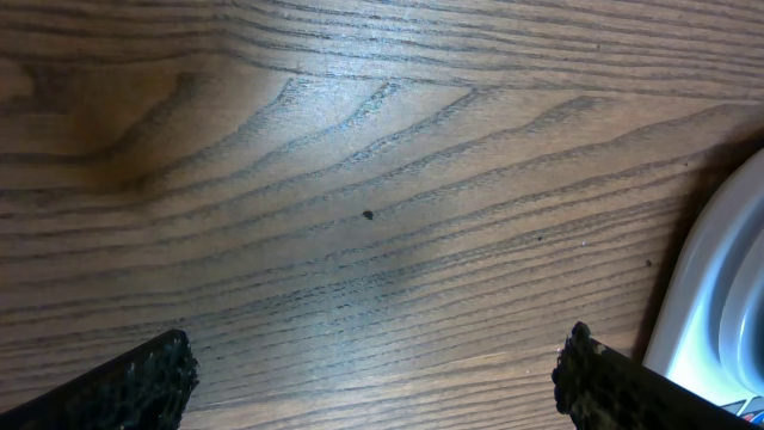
> Do I correct left or right to get aligned with the scale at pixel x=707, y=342?
(A) left (B) right
B
> Determine the axial distance between the fingertips and the scale.
(A) 19.2 cm (B) 12.4 cm (C) 8.1 cm
C
